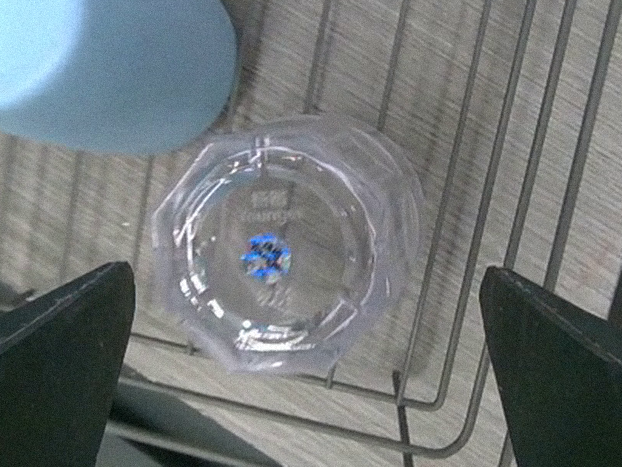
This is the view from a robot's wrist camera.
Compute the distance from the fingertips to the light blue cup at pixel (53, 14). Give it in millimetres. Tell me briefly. approx 85 millimeters
